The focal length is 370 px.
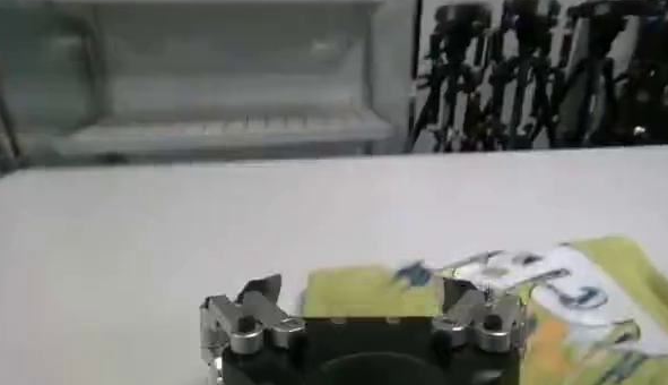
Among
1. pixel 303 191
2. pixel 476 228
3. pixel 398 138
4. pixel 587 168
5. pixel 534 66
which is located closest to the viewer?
pixel 476 228

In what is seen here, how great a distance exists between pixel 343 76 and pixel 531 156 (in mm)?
881

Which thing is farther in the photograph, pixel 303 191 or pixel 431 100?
pixel 431 100

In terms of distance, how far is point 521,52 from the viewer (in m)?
1.24

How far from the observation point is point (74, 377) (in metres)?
0.22

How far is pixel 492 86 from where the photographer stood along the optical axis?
1.22 m

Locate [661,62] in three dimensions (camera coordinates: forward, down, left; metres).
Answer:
(1.261, -0.442, -1.121)

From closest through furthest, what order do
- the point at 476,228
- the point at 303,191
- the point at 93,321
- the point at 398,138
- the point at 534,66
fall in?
the point at 93,321 < the point at 476,228 < the point at 303,191 < the point at 398,138 < the point at 534,66

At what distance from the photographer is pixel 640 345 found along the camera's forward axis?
229mm

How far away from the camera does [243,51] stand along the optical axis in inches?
50.14

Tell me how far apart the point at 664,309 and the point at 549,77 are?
139.3cm

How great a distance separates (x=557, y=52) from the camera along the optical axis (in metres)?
1.43

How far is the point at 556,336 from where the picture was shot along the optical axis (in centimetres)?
23.6

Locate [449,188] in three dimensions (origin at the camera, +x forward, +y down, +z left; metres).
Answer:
(0.484, -0.005, -0.150)

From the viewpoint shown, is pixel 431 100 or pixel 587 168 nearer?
pixel 587 168

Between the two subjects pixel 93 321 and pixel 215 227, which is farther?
pixel 215 227

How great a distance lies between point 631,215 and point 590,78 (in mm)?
1123

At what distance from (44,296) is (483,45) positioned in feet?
3.61

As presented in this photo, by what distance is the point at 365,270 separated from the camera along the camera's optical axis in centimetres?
31.0

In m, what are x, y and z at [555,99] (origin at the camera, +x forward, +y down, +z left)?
(1.422, -0.359, -0.853)

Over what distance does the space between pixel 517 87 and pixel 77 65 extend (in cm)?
139.9

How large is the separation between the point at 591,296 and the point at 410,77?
758 mm

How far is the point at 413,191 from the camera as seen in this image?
47.4 centimetres
